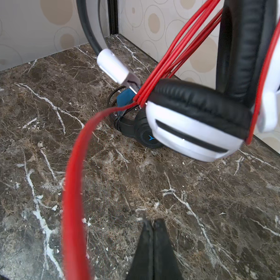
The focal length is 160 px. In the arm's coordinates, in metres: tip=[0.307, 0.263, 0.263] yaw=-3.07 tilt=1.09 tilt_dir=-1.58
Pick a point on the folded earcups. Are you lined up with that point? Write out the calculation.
Folded earcups: at (192, 135)
Going straight down, the gripper lands at: (132, 247)
Error right in the picture ≈ 0.030 m
Error up in the picture ≈ 0.060 m
Picture right, in the arm's axes = (cos(yaw), sin(yaw)) = (cos(-3.07), sin(-3.07)) = (-0.997, -0.072)
Picture up, in the arm's axes = (-sin(yaw), cos(yaw)) = (0.072, -0.997)
Move = error right · picture right + error up · picture up = 0.030 · (-0.997, -0.072) + 0.060 · (0.072, -0.997) = (-0.026, -0.062) m
Target = tip + move = (0.307, 0.263) + (-0.026, -0.062) = (0.281, 0.201) m
Distance to move = √((-0.026)² + (-0.062)²) = 0.067 m
Lined up (within 0.02 m)? 0.067 ≥ 0.02, so no
